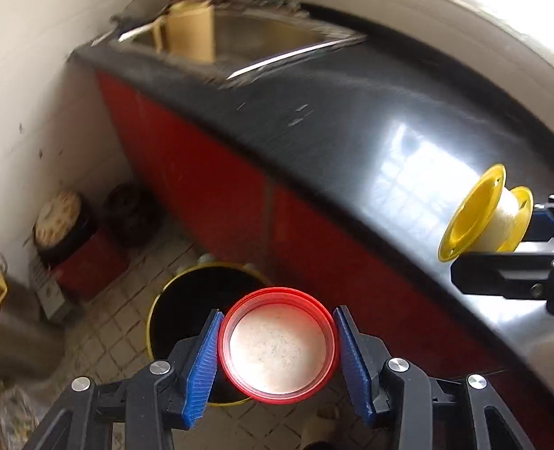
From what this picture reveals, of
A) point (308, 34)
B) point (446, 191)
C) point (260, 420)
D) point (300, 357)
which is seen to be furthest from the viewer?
point (260, 420)

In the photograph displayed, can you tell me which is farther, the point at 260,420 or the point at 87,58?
the point at 260,420

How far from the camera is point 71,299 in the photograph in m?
0.793

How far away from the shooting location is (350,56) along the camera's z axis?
411 mm

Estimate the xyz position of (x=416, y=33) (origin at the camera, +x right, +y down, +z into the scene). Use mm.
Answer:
(310, -438, 451)

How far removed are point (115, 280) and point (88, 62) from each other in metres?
0.808

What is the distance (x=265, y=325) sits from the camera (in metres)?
0.116

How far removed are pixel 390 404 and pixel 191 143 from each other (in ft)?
1.497

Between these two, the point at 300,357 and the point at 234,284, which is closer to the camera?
the point at 300,357

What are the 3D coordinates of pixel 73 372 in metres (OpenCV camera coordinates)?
(-0.774, 0.539, 0.717)

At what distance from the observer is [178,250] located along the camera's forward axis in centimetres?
104.6

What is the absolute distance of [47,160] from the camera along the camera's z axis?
0.688m

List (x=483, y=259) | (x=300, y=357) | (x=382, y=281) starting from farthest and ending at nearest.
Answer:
(x=382, y=281), (x=300, y=357), (x=483, y=259)

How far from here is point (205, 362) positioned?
0.087 metres

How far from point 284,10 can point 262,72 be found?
0.355m

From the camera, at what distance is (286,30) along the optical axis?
53.5 centimetres

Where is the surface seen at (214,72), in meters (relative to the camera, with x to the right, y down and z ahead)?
(-0.085, -0.213, 0.333)

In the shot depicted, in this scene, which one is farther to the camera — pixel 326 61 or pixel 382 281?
pixel 326 61

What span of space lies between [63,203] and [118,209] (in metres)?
0.221

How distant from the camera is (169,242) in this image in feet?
3.478

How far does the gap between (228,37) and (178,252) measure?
0.799 m

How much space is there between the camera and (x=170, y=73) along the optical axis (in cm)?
35.2

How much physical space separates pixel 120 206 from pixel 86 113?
0.374 metres
